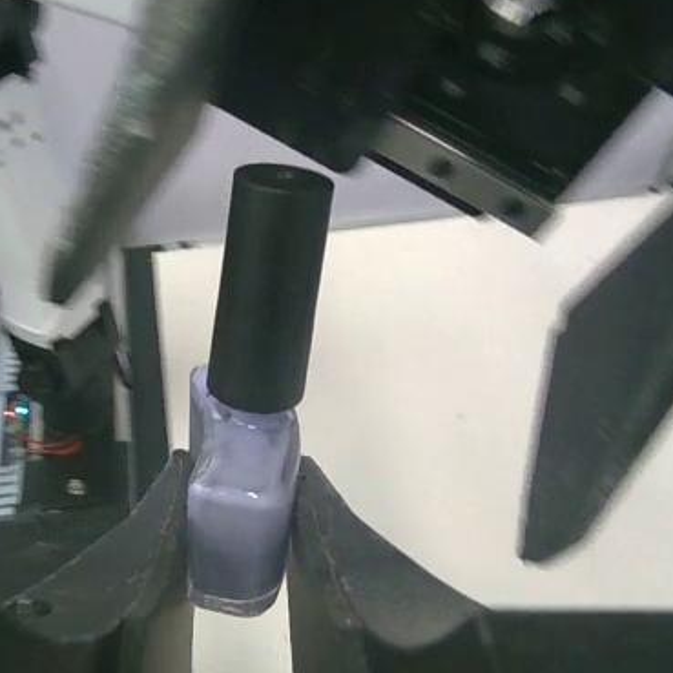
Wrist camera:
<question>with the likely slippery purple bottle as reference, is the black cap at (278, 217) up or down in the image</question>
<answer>up</answer>
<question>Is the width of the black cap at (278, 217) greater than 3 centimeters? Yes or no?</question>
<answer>No.</answer>
